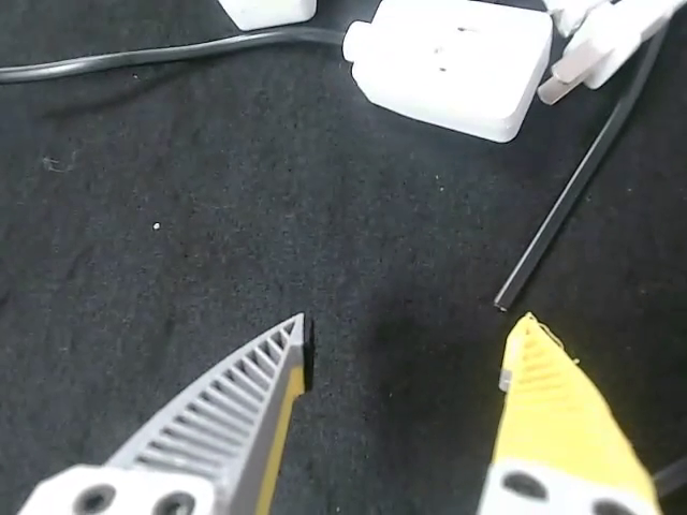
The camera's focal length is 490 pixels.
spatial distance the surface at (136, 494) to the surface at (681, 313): 13 centimeters.
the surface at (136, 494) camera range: 7 centimeters.
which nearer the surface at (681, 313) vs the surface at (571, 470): The surface at (571, 470).
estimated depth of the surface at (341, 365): 14 centimeters.
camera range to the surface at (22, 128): 19 centimeters.
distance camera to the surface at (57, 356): 17 centimeters.
